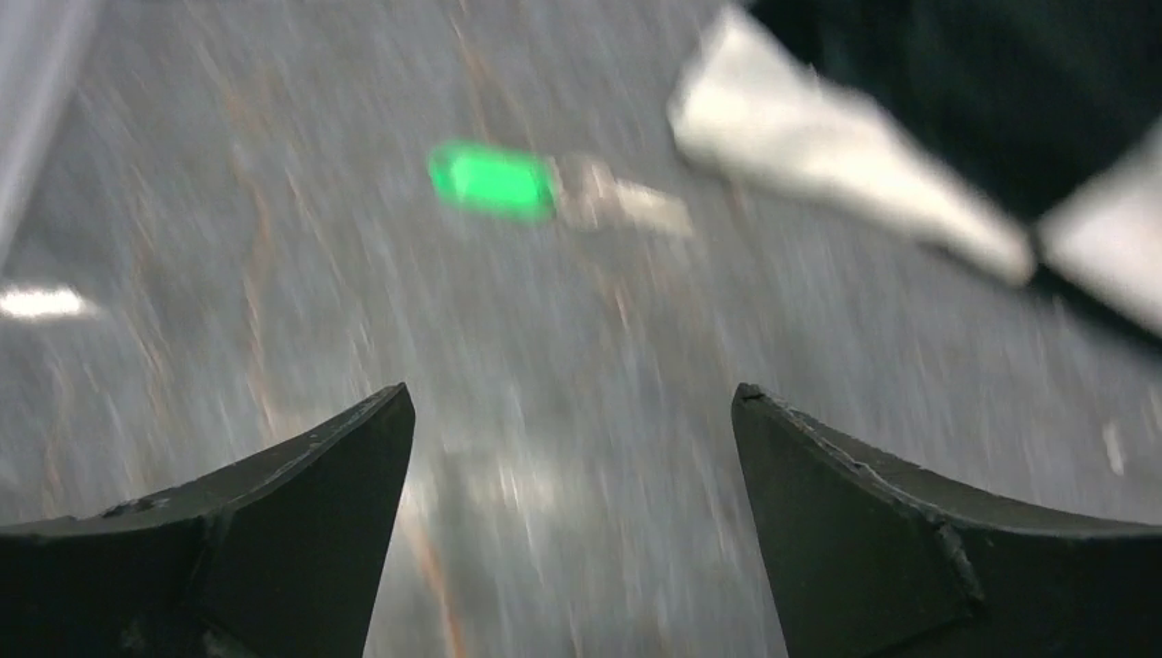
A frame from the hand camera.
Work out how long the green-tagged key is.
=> It's 49 mm long.
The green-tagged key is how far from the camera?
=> It's about 226 mm away.
